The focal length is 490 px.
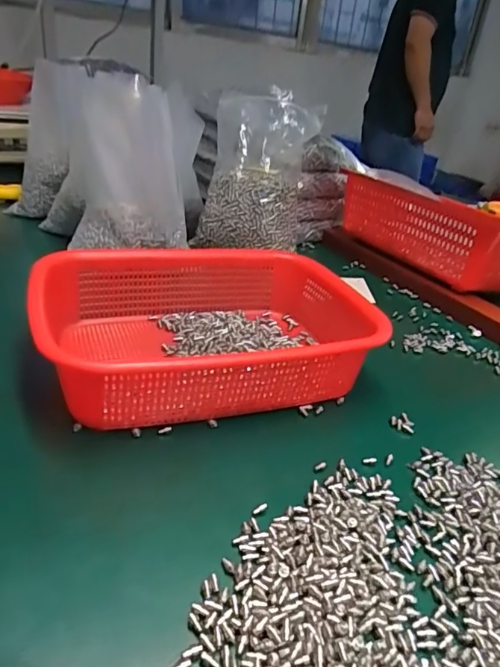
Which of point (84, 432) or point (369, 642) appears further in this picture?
point (84, 432)

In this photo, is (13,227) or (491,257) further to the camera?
(13,227)

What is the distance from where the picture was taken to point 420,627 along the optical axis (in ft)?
0.851

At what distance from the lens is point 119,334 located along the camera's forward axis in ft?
1.642

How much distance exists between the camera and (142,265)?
19.38 inches

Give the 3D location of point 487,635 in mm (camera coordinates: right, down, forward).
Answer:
(125, 159, 258)

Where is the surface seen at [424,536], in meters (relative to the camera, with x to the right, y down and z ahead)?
(0.111, 0.130, 0.313)

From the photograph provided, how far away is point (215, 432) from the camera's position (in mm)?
385

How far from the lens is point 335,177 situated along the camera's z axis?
2.550 feet

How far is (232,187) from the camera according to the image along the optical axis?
0.662 m

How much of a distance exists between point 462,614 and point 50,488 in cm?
27.1

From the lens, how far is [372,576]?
0.912 feet

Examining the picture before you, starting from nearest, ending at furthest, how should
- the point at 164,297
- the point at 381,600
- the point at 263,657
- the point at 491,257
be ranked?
the point at 263,657, the point at 381,600, the point at 164,297, the point at 491,257

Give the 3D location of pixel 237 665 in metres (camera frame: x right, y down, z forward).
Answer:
(-0.006, 0.157, 0.231)

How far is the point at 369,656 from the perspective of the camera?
0.240m

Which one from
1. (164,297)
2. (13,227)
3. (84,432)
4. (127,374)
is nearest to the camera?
(127,374)

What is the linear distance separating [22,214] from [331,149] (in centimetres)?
49.7

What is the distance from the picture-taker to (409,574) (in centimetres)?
28.8

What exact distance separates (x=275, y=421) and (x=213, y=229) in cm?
35.5

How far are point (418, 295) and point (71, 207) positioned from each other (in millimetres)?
488

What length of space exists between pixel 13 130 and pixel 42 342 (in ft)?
2.762

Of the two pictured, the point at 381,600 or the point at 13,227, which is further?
the point at 13,227

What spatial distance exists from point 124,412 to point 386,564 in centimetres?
19.9
